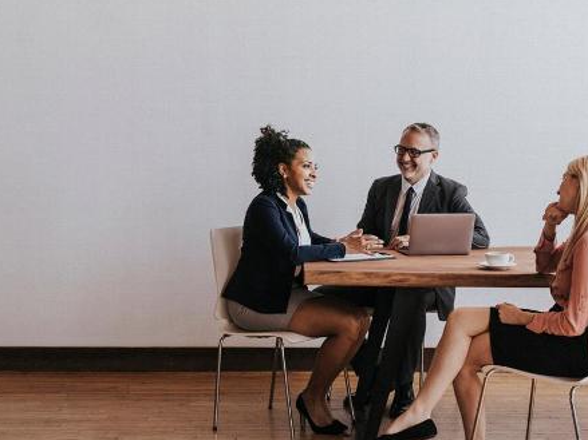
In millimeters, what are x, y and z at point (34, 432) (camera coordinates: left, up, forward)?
(1125, -924, 4606)

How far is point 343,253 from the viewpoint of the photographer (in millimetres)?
4358

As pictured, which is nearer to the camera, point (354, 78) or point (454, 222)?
point (454, 222)

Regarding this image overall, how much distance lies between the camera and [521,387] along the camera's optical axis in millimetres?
5594

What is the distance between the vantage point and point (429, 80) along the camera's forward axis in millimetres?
5839

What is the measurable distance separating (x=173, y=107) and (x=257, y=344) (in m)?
1.37

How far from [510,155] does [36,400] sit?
2804 millimetres

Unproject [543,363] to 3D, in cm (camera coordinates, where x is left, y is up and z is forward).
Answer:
(-88, -51, 389)

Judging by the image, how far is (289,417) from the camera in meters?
4.42

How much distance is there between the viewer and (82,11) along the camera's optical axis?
18.9ft

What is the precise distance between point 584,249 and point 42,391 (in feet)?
9.48

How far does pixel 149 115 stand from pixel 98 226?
670 mm

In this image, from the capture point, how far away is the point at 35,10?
5746 millimetres

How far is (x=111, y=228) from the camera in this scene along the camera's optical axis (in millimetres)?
5850

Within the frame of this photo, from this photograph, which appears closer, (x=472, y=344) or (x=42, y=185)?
(x=472, y=344)

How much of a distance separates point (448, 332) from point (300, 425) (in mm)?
975

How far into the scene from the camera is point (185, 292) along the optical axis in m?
5.89

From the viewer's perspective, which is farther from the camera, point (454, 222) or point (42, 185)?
point (42, 185)

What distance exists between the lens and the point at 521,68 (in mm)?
5851

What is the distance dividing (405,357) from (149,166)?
1828mm

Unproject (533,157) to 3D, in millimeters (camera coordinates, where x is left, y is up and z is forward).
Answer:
(-1288, 339, 5891)
